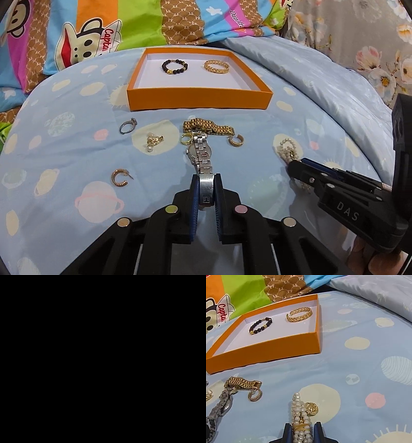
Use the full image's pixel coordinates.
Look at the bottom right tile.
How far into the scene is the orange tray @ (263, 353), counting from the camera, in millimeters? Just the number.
202
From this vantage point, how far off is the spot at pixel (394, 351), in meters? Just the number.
0.174
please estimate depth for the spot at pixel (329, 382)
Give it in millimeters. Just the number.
156
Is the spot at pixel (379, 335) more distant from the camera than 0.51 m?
no
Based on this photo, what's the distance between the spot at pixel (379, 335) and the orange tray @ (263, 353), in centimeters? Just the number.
16.7
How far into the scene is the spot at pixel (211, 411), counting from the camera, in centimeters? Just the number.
15.0
